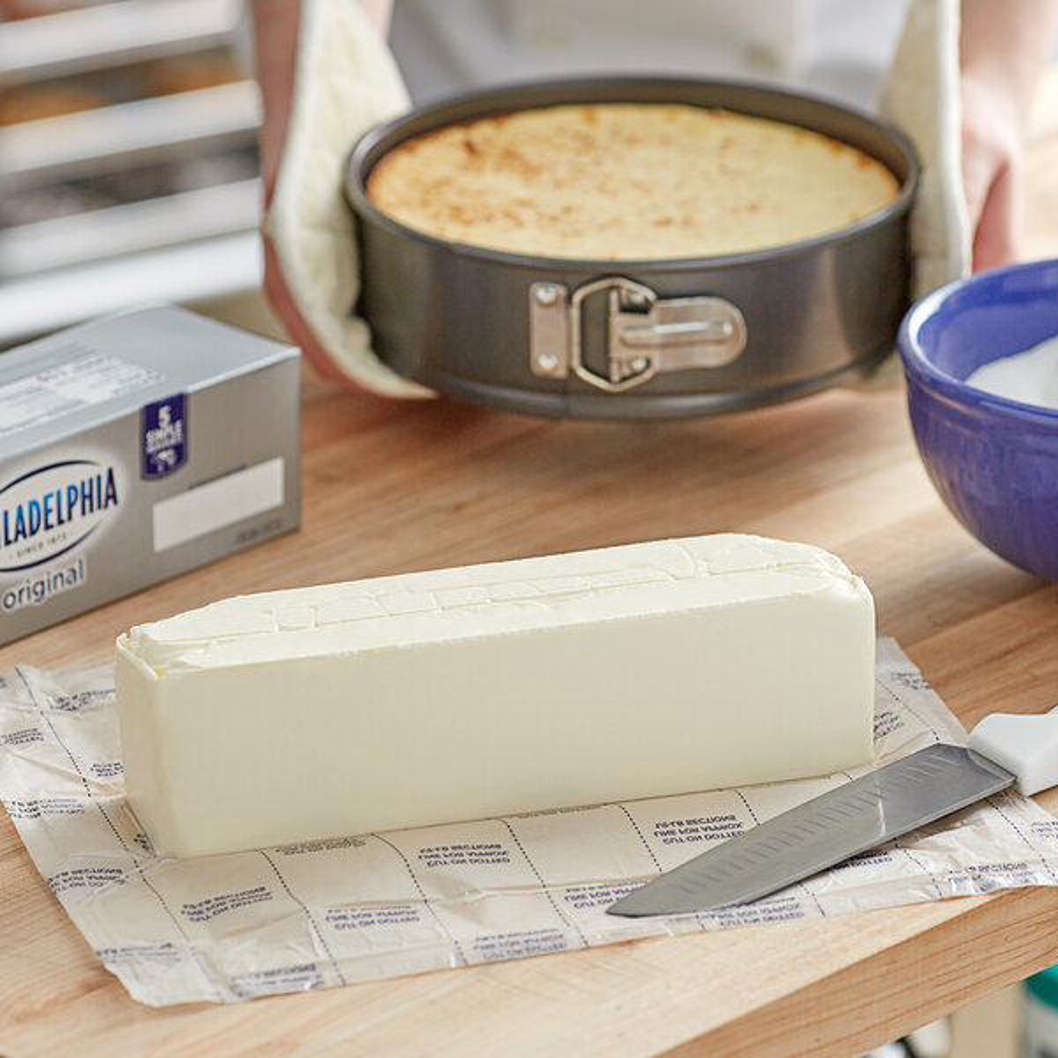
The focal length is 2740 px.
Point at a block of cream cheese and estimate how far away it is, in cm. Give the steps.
Pixel: (492, 693)
Endpoints: (122, 736), (873, 646)
Size in pixels = sqrt((873 - 122)**2 + (736 - 646)**2) = 756 px
True size ~ 24.3 cm
Depth = focal length * true size / size in pixels = 2740 * 24.3 / 756 = 88.1 cm
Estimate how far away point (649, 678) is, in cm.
88.5
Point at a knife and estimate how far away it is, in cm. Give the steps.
Pixel: (857, 817)
Endpoints: (607, 912), (1055, 732)
Size in pixels = sqrt((1055 - 607)**2 + (912 - 732)**2) = 483 px
True size ~ 15.5 cm
Depth = focal length * true size / size in pixels = 2740 * 15.5 / 483 = 87.9 cm
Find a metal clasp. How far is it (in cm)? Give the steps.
Pixel: (630, 332)
Endpoints: (529, 330), (746, 335)
Size in pixels = sqrt((746 - 529)**2 + (335 - 330)**2) = 217 px
True size ~ 8.1 cm
Depth = focal length * true size / size in pixels = 2740 * 8.1 / 217 = 102.3 cm
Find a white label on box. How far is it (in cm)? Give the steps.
Pixel: (217, 505)
Endpoints: (154, 531), (283, 475)
Size in pixels = sqrt((283 - 154)**2 + (531 - 475)**2) = 141 px
True size ~ 5.3 cm
Depth = focal length * true size / size in pixels = 2740 * 5.3 / 141 = 103.0 cm
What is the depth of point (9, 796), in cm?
90.3
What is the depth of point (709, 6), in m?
1.31
